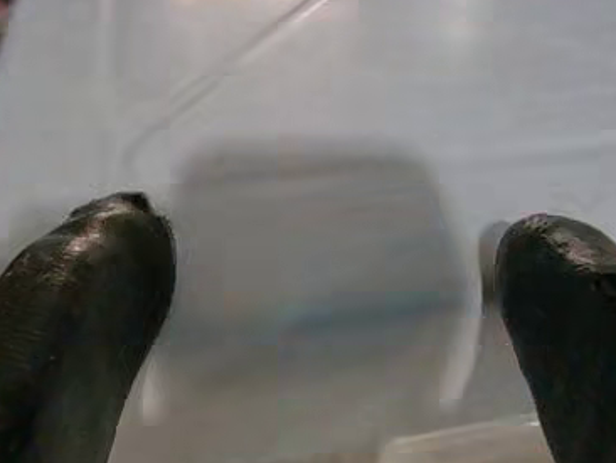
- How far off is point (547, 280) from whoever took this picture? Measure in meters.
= 0.089
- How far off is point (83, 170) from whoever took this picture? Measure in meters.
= 0.120
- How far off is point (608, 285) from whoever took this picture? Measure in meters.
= 0.076
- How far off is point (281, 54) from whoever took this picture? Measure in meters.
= 0.149
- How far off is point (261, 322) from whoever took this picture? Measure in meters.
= 0.100
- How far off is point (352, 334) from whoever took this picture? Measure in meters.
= 0.103
